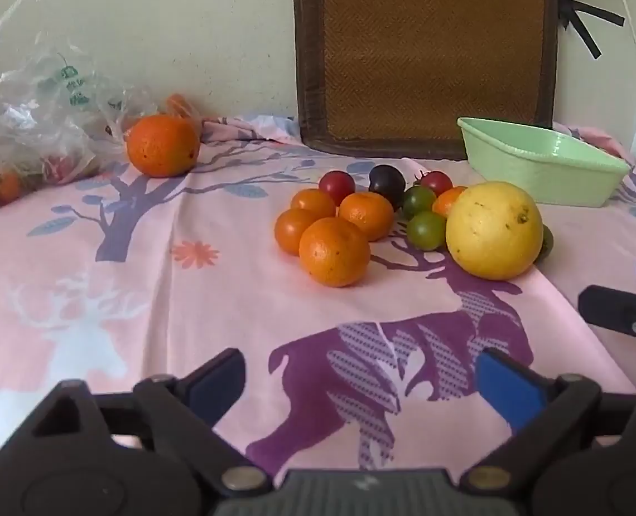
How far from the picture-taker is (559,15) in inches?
18.84

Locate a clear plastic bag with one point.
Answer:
(15,131)

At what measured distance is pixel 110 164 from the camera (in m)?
0.402

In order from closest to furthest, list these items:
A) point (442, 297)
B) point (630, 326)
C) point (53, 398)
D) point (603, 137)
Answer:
point (53, 398) < point (630, 326) < point (442, 297) < point (603, 137)

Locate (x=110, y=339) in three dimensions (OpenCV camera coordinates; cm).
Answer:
(-10.9, 4.2, 19.4)

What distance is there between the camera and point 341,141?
490 millimetres

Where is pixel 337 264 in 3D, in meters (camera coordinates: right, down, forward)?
(0.010, 0.004, 0.228)

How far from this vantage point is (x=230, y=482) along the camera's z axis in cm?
6.0

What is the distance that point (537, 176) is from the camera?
348mm

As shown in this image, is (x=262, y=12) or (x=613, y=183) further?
(x=262, y=12)

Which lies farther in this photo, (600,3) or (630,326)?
(600,3)

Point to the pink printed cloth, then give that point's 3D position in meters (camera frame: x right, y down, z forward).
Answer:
(132,297), at (-0.108, 0.022, 0.224)

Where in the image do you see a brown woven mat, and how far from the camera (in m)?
(425,36), 0.483 m

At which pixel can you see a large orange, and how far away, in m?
[162,145], 0.357 m

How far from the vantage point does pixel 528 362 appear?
190 millimetres

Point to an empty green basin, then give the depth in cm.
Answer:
[543, 161], 33.6 cm

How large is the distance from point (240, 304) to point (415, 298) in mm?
99

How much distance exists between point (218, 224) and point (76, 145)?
0.219 metres

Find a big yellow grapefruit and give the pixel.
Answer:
(495,229)

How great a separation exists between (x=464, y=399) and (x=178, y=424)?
13.9cm

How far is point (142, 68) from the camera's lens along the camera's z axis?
479 millimetres

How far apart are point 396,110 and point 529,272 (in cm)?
35.5

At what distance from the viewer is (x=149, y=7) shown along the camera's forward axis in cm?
43.5
